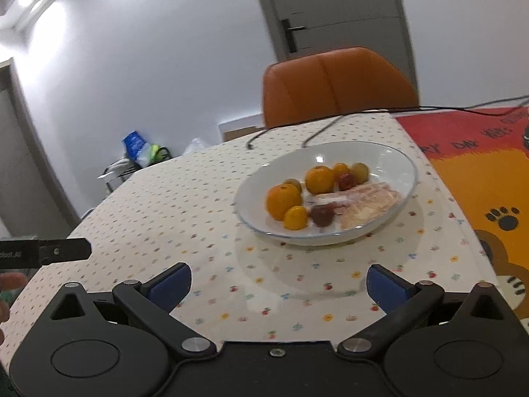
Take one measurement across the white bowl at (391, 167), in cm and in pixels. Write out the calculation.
Physical size: about 19.6 cm
Edge pixels: (235, 210), (417, 177)
Size in the image = sqrt((417 - 235)^2 + (210 - 177)^2) = 185 px
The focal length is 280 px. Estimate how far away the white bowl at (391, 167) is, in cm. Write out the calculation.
Depth = focal length * physical size / size in the image = 280 * 19.6 / 185 = 29.7 cm
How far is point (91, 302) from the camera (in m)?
0.066
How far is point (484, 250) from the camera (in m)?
0.198
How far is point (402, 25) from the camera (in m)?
1.380
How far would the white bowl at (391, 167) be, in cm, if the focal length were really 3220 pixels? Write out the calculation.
Depth = focal length * physical size / size in the image = 3220 * 19.6 / 185 = 341.1 cm
